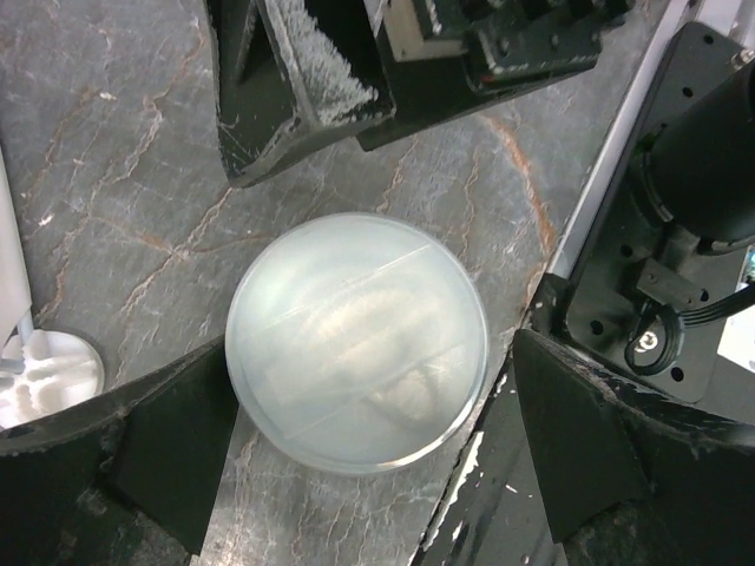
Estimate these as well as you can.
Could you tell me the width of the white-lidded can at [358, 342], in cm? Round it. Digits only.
7

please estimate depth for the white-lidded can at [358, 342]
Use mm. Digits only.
116

